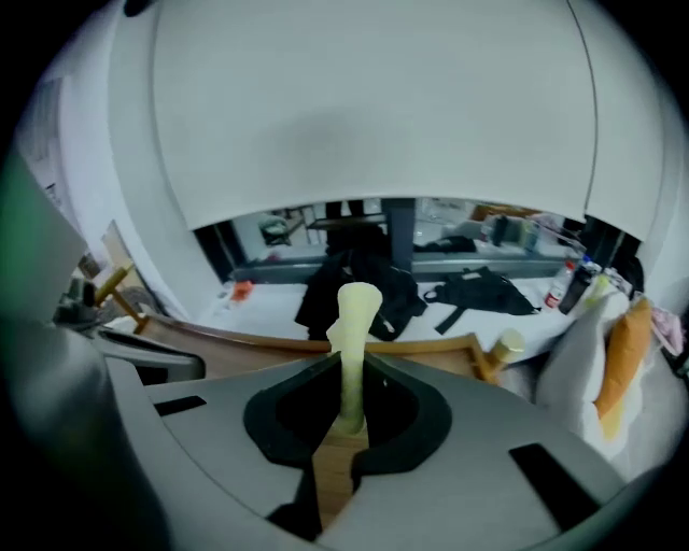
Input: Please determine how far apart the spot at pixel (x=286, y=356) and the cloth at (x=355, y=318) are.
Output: 11.6 cm
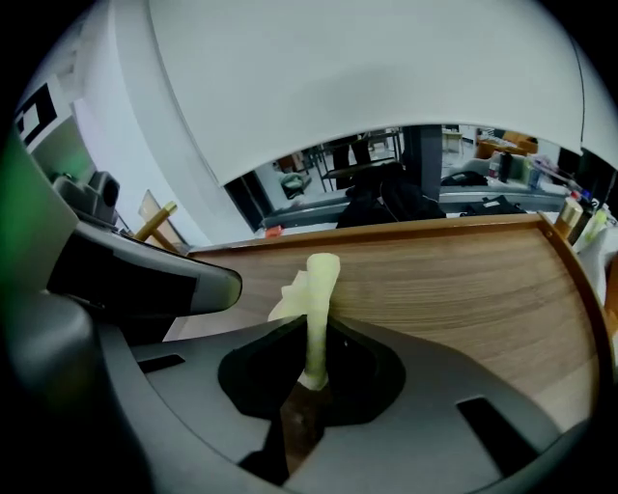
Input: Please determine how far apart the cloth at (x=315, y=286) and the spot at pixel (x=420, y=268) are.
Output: 8.7 cm
